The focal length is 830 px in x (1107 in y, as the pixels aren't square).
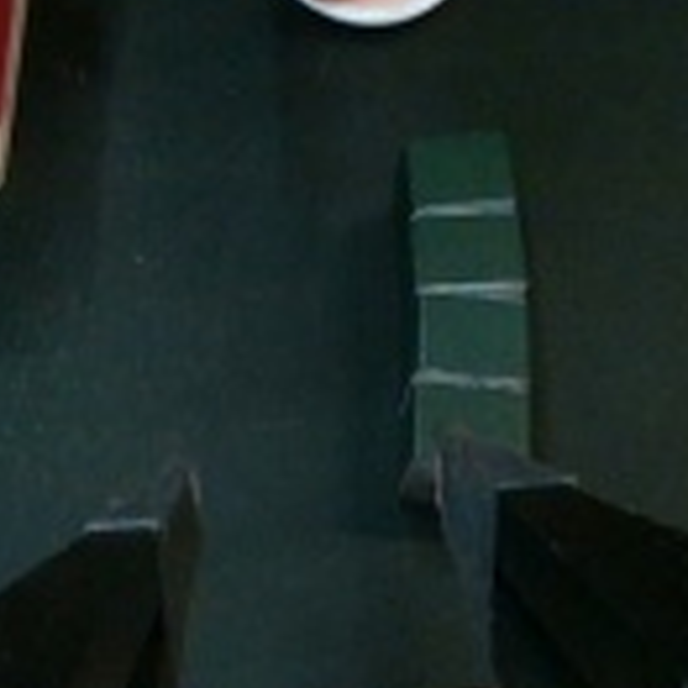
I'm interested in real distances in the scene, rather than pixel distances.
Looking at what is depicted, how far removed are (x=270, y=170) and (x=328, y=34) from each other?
0.174 ft

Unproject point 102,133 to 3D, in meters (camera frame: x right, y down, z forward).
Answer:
(-0.095, -0.062, 0.319)

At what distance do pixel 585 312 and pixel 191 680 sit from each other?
17.2 centimetres

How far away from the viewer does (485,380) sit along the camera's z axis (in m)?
0.260

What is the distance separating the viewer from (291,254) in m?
0.310

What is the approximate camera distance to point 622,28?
0.346 m

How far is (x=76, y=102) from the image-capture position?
0.323m

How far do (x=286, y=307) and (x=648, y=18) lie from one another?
18.0 centimetres

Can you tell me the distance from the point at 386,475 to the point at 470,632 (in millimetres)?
49

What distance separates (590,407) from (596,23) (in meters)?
0.126

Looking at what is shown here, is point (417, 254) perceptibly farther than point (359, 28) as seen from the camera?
No

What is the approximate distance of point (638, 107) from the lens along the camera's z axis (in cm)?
33.6

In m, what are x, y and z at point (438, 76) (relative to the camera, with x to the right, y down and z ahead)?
(0.038, -0.081, 0.334)

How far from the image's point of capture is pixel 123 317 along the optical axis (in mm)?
299

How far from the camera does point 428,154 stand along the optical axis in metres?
0.283

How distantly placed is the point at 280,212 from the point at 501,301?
0.092 meters

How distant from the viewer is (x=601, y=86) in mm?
337

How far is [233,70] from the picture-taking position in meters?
0.330

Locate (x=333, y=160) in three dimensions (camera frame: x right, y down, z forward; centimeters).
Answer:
(-0.4, -5.4, 32.2)
